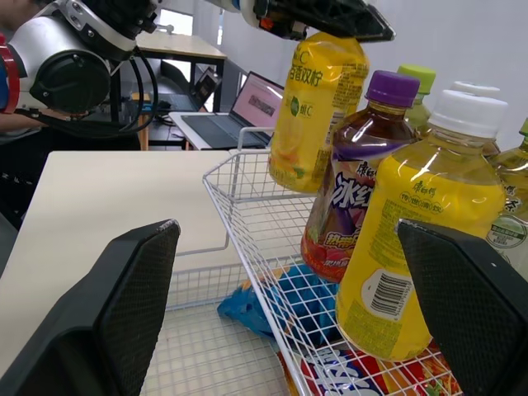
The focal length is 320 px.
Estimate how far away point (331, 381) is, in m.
0.243
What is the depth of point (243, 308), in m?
0.267
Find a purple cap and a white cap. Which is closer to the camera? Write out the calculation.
Purple cap: pixel (389, 88), depth ~ 18.6 cm
White cap: pixel (464, 113), depth ~ 13.9 cm
Depths: 13.9 < 18.6
Closer: white cap
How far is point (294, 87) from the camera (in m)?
0.244
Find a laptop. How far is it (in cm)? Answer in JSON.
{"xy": [256, 107], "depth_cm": 127.2}
